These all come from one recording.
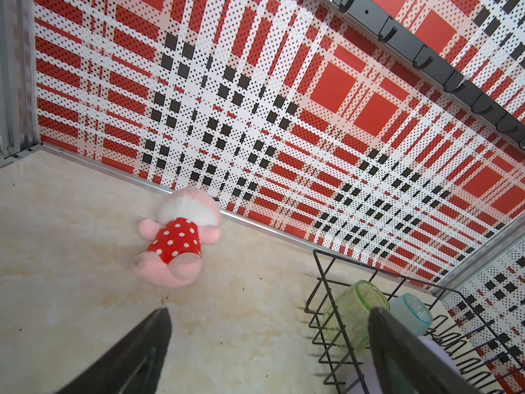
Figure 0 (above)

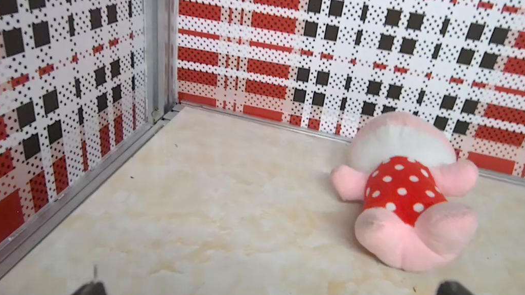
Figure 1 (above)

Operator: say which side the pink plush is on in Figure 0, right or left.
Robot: left
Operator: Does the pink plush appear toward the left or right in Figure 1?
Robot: right
